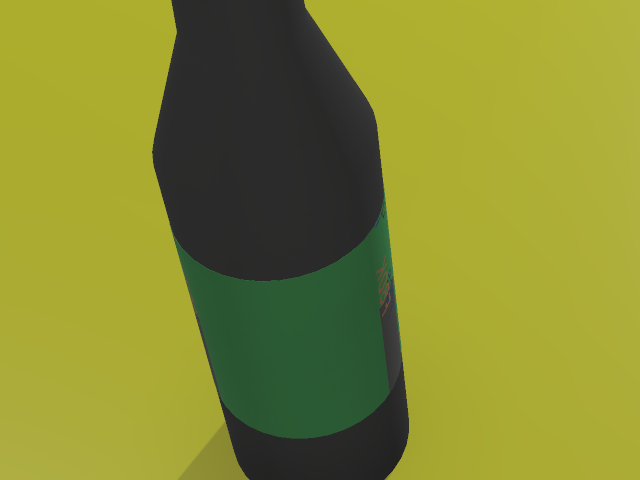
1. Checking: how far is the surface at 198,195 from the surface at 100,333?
Around 172 mm
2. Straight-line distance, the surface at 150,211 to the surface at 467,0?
Around 172 mm
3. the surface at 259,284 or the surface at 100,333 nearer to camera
The surface at 259,284
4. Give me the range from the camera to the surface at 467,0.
Around 615 mm
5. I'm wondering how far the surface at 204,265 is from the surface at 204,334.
Around 42 mm
